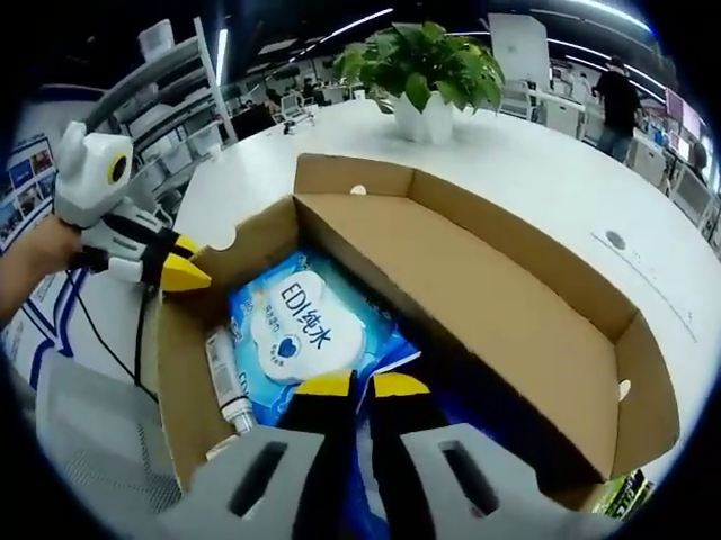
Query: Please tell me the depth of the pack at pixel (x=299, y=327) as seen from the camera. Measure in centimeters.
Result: About 15.4 cm.
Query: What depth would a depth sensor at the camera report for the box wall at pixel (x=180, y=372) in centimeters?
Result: About 11.9 cm.
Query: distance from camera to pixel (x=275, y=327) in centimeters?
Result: About 16.2 cm.
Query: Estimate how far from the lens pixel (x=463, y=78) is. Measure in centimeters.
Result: About 32.0 cm.
